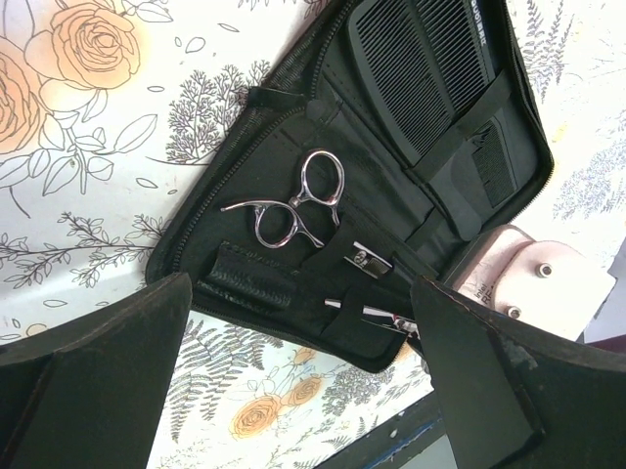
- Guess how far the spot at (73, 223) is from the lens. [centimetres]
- In camera coordinates, the spot at (73, 223) has a depth of 14.7 centimetres.
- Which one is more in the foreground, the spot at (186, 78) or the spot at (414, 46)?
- Of the spot at (186, 78) and the spot at (414, 46), nearest the camera position is the spot at (186, 78).
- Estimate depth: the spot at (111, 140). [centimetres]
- The depth at the spot at (111, 140) is 14.1 centimetres.
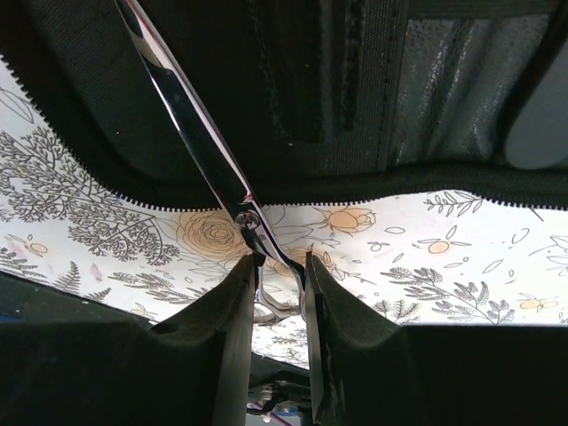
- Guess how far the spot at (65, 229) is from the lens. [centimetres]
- In camera coordinates, the spot at (65, 229) has a depth of 15.4 centimetres.
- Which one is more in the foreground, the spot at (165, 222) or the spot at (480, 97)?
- Of the spot at (165, 222) and the spot at (480, 97), nearest the camera position is the spot at (480, 97).
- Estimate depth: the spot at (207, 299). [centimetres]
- The depth at the spot at (207, 299) is 9.3 centimetres.
